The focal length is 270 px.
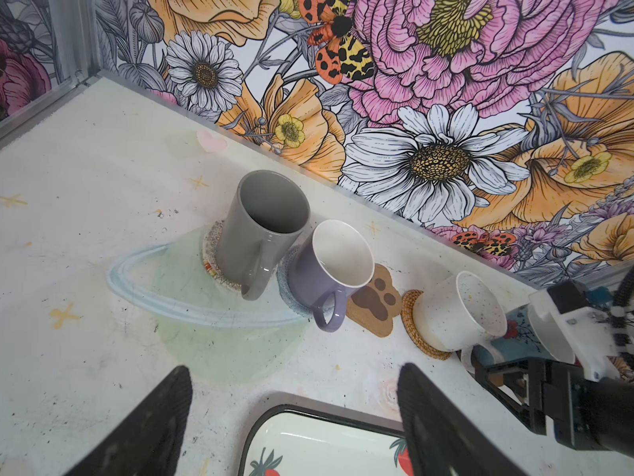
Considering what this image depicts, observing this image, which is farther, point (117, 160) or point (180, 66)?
point (180, 66)

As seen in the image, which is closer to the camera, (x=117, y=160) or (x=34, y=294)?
(x=34, y=294)

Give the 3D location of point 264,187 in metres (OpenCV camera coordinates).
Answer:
(-0.061, -0.054, 0.300)

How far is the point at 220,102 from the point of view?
0.471 meters

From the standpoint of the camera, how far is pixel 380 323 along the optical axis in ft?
1.367

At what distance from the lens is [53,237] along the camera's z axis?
0.851 feet

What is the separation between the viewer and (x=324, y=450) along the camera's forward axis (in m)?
0.288

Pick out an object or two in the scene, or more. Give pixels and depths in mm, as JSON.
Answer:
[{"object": "rattan coaster", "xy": [415, 325], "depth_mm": 445}, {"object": "grey-white woven coaster", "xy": [210, 255], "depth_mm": 329}]

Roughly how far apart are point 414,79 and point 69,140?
1.639 feet

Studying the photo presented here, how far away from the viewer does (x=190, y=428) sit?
242 millimetres

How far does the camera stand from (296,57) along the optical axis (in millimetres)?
411

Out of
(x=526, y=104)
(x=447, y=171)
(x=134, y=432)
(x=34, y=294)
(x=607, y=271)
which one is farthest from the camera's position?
(x=607, y=271)

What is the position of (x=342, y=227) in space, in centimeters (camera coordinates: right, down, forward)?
(3.1, -1.3, 35.4)

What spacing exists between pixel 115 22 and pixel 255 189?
1.227 ft

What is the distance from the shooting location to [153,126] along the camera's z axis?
0.399 metres

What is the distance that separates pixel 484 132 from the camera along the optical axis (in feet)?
1.586

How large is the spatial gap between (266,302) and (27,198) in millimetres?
284

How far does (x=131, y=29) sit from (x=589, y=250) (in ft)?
3.386
